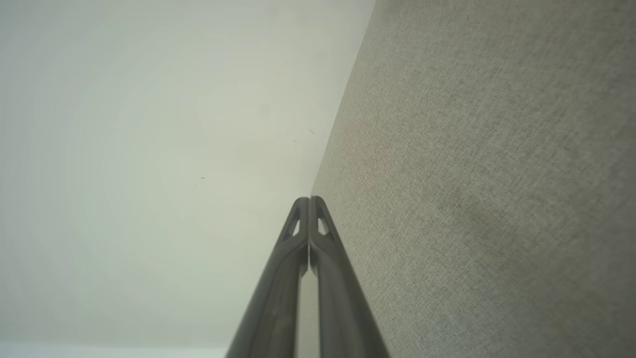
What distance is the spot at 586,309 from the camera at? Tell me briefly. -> About 89 millimetres.
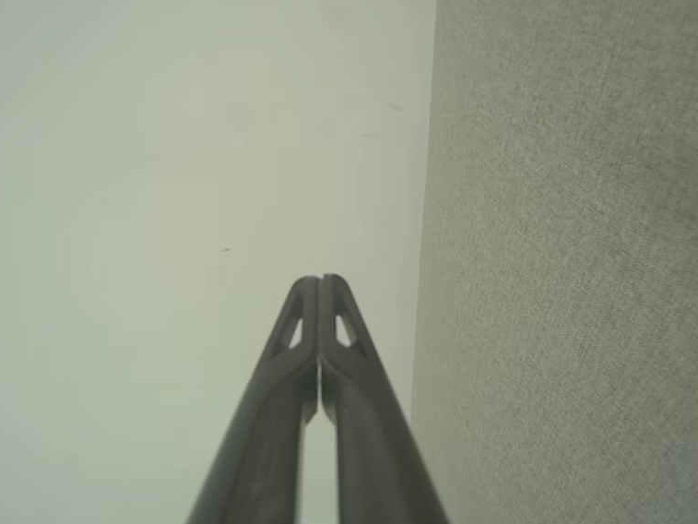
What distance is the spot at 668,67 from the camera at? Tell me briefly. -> About 138 millimetres.
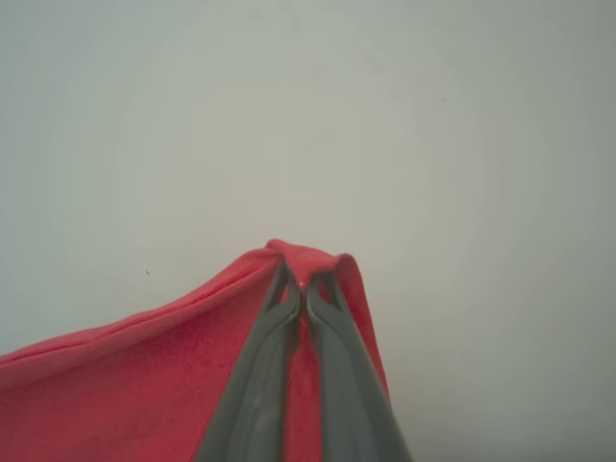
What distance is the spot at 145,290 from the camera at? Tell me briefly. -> About 432 millimetres.
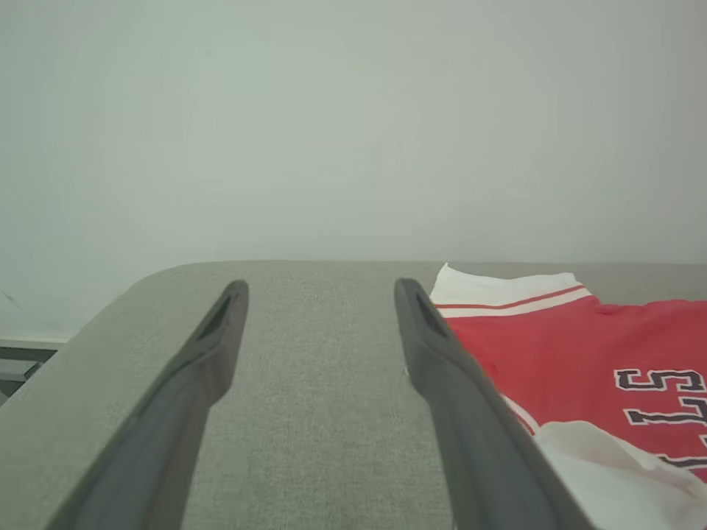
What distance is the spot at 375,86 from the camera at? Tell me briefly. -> About 545 millimetres.
